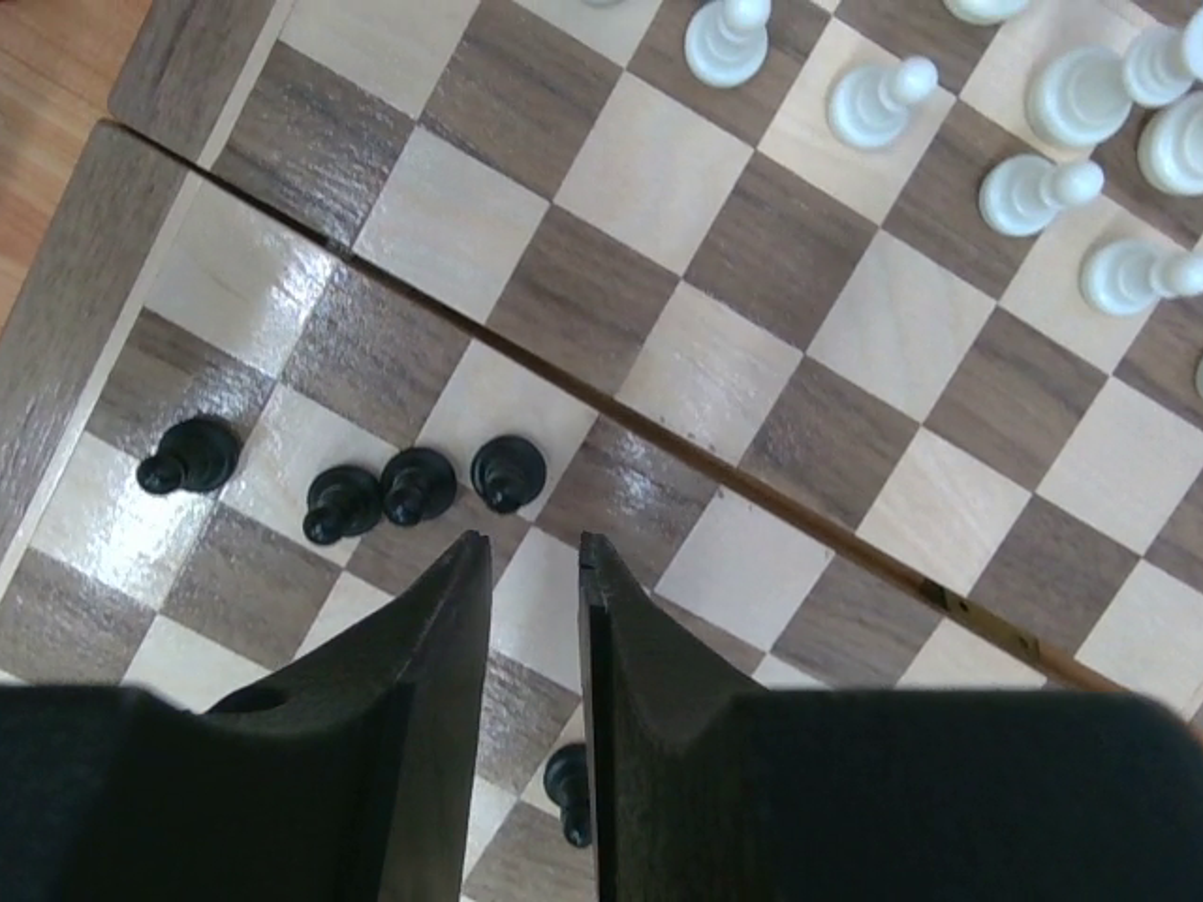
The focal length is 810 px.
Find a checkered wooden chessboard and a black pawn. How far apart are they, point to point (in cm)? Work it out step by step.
Checkered wooden chessboard: at (758, 277), depth ≈ 16.7 cm
Black pawn: at (194, 461), depth ≈ 15.9 cm
Gap in the image plane ≈ 11.9 cm
Depth gap = 16.7 - 15.9 = 0.8 cm
Straight-line distance = √(gap in the image plane² + depth gap²) = √(11.9² + 0.8²) = 11.9 cm
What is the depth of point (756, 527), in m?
0.177
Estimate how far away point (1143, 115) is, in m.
0.163
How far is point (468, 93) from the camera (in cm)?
15.9
